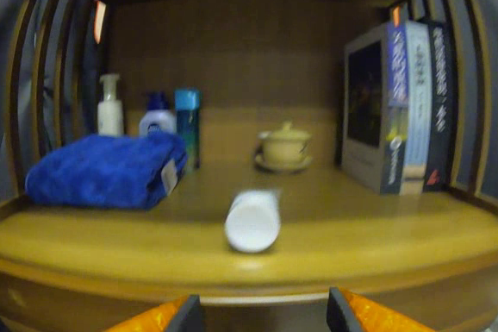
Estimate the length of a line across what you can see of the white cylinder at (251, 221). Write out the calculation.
True size ≈ 3.8 cm
Endpoints: (225, 221), (280, 221)
Size in the image = 280 - 225 = 55 px
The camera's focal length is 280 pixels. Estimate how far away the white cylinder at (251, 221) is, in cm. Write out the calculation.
Distance = focal length * true size / size in the image = 280 * 3.8 / 55 = 19.3 cm
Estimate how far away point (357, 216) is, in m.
0.267
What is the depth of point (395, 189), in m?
0.338
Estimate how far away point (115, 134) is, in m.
0.433
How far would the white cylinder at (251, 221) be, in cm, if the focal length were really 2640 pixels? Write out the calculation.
Distance = focal length * true size / size in the image = 2640 * 3.8 / 55 = 182.4 cm
